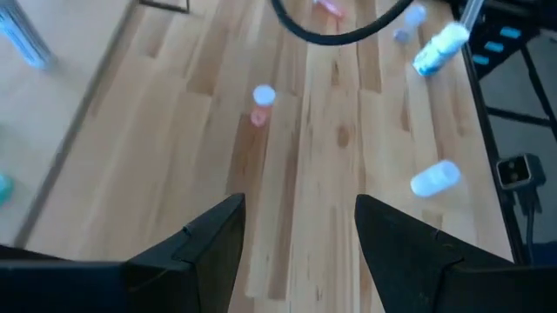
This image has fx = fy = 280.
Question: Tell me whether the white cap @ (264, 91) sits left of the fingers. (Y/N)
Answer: Y

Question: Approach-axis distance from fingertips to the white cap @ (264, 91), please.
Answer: roughly 10.1 inches

